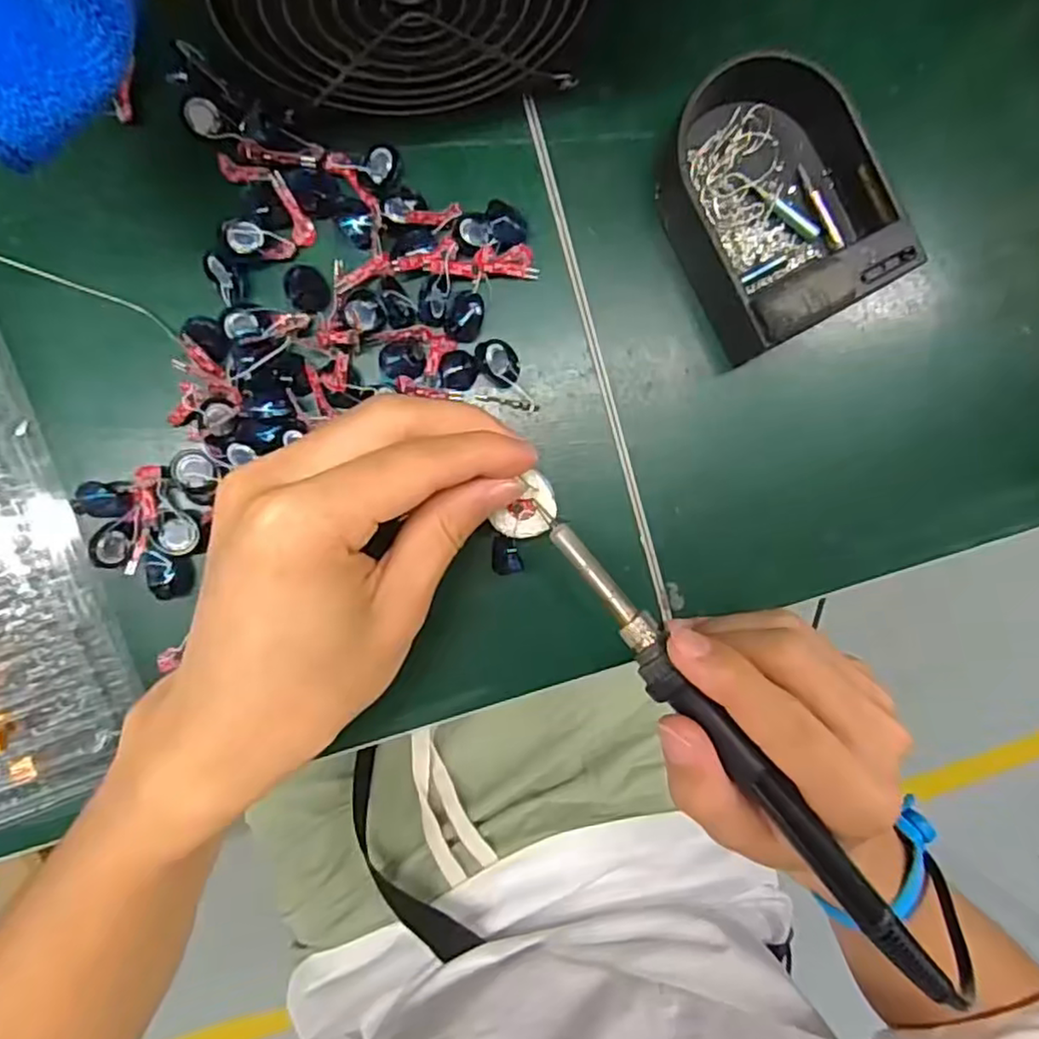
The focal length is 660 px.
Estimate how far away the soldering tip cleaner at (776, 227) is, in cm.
25.8
